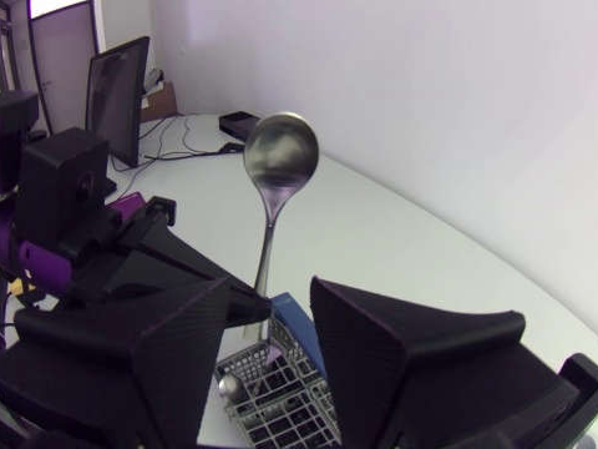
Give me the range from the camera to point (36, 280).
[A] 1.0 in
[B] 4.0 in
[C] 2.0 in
B
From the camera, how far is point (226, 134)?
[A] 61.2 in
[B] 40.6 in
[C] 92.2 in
B
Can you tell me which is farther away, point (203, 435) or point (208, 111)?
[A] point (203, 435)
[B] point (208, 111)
B
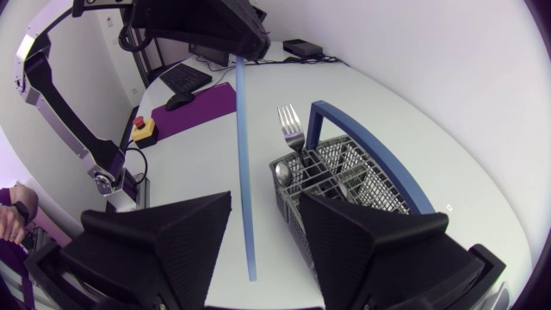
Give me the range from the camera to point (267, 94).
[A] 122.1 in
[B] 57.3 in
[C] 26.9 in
C
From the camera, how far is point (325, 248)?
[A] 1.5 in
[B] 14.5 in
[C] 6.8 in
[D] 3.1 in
D
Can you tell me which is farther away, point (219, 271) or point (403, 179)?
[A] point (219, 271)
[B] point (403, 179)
A
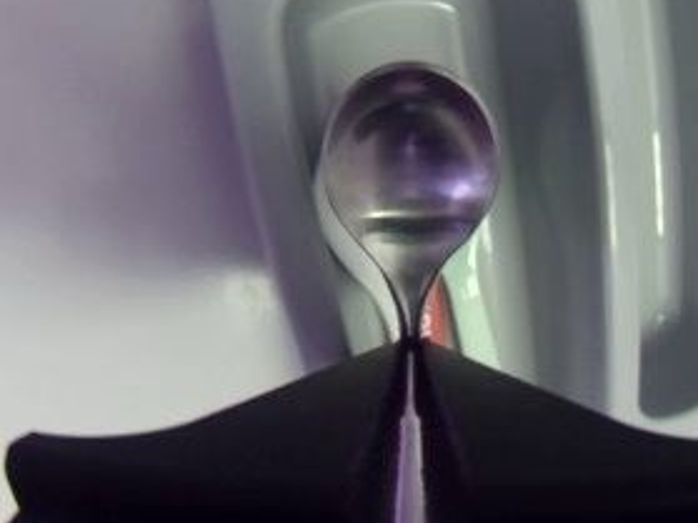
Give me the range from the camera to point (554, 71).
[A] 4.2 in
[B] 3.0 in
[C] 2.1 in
A
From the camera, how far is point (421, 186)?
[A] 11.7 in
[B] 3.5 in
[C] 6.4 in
B
